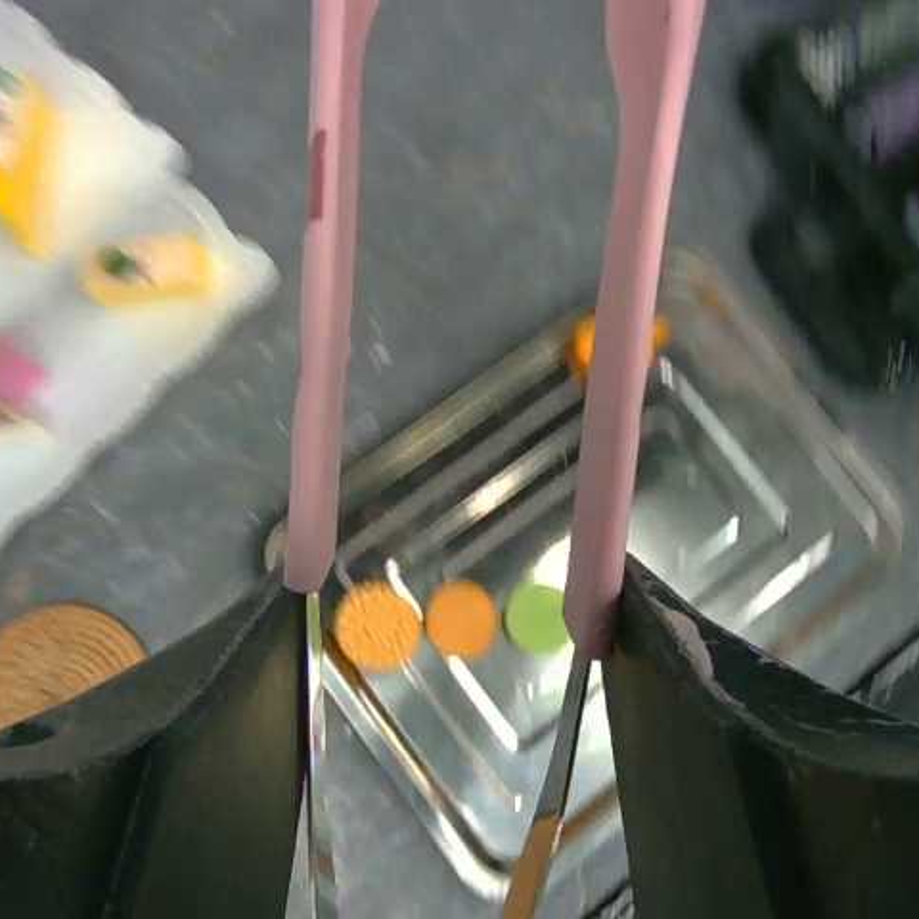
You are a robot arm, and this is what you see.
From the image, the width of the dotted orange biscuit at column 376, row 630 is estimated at 5.1 cm.
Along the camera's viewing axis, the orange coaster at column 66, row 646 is 45.2 cm out.
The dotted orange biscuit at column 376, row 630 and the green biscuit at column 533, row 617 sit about 9.0 cm from each other.
